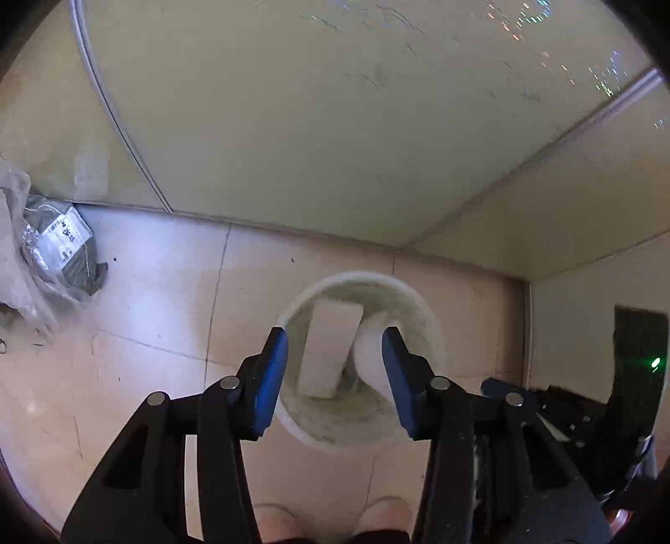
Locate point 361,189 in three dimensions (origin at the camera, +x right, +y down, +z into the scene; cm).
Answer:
(2.7, -8.7, 26.8)

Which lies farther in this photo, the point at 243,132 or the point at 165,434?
the point at 243,132

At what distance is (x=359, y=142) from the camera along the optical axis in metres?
0.195

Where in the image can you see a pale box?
(331, 346)

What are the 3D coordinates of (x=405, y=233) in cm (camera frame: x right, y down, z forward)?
(9.6, -5.1, 34.8)

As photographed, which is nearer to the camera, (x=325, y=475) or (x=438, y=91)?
(x=438, y=91)

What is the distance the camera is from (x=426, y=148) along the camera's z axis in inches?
7.51

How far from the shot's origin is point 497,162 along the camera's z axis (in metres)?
0.183

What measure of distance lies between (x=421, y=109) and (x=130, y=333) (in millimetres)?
438

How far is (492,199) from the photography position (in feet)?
0.785

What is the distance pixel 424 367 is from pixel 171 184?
34.1 cm

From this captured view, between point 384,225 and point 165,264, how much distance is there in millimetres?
317

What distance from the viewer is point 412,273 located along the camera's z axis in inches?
15.23

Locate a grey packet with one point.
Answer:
(62, 242)

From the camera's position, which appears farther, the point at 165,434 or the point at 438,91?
the point at 438,91

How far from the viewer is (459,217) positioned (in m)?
0.289

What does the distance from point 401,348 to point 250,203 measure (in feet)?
0.920

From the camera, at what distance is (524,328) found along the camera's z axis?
436mm

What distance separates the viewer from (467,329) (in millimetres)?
391
